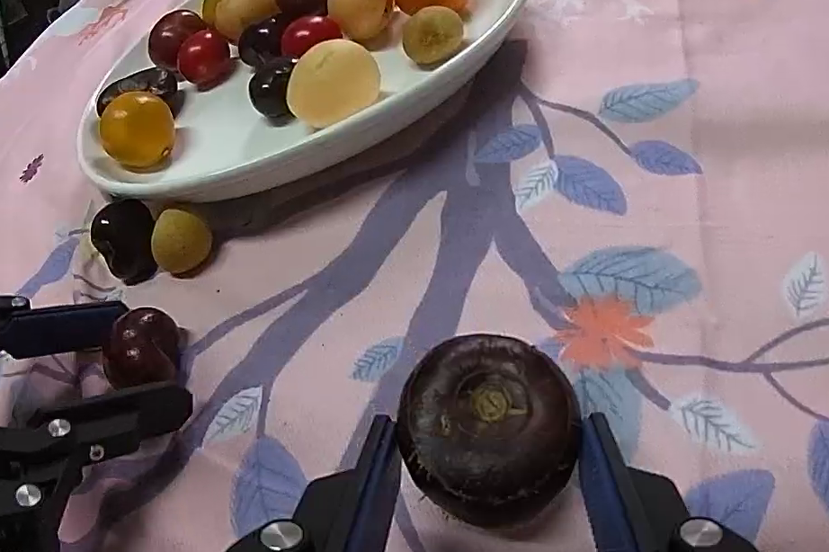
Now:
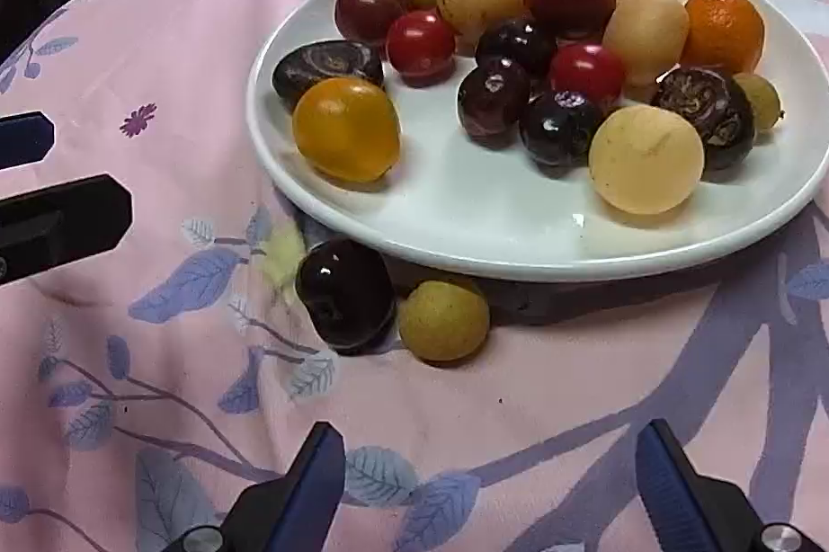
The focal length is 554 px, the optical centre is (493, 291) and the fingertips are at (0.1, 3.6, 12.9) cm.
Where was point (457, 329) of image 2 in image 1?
[175, 238]
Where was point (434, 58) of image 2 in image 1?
[210, 64]
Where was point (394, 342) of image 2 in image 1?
[159, 268]
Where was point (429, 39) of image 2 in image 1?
[206, 50]
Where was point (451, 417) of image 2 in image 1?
[184, 310]
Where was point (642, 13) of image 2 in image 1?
out of view
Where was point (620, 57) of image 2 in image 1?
[334, 19]
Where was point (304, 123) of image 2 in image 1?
[103, 132]
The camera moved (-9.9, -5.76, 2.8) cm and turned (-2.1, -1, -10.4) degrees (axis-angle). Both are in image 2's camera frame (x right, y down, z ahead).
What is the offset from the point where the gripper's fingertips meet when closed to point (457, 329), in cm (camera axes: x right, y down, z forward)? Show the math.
Match in image 1: (175, 238)
Lens distortion: too large to triangulate
Depth ≈ 15.7 cm
Right of the camera = (x - centre x) * depth / focal length = (457 - 493) * 15.7 / 554 = -1.0 cm
Down from the camera = (y - centre y) * depth / focal length = (329 - 291) * 15.7 / 554 = 1.1 cm
Offset = (right, down, depth) - fingertips = (-1.0, 1.1, 15.7) - (0.1, 3.6, 12.9) = (-1.1, -2.5, 2.8) cm
Would the fingertips close on that exact spot? no
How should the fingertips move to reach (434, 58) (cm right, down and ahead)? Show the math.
Match in image 1: (210, 64)
Lens distortion: too large to triangulate
Depth ≈ 22.6 cm
Right of the camera ≈ -2.6 cm
Down from the camera ≈ -10.2 cm
Offset = (right, down, depth) - fingertips = (-2.6, -10.2, 22.6) - (0.1, 3.6, 12.9) = (-2.7, -13.8, 9.7) cm
Would the fingertips close on that exact spot? no
